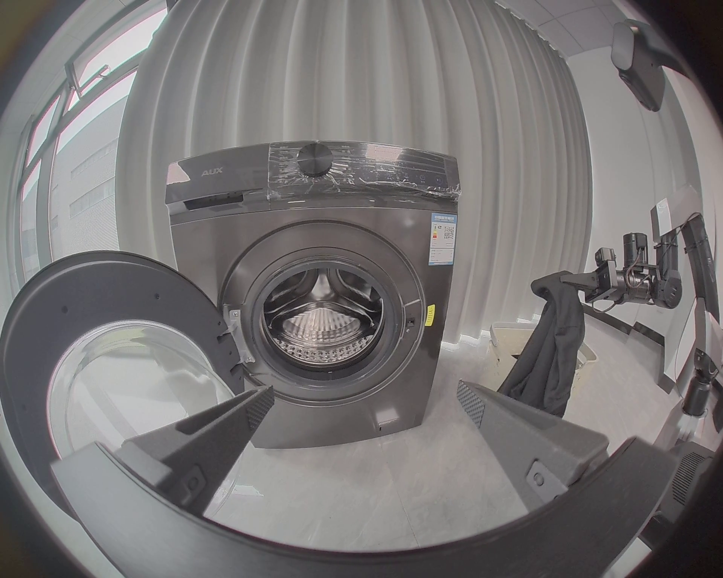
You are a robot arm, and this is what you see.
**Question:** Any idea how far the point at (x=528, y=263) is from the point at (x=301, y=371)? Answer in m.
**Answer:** Best guess: 1.436 m.

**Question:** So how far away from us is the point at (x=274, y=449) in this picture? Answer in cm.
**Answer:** I'd say 51.2 cm.

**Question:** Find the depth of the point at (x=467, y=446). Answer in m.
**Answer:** I'd estimate 0.506 m.

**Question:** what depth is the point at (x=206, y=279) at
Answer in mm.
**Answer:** Roughly 316 mm.

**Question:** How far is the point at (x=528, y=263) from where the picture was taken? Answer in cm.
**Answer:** The depth is 104.6 cm.

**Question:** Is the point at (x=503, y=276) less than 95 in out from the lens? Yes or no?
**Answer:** Yes

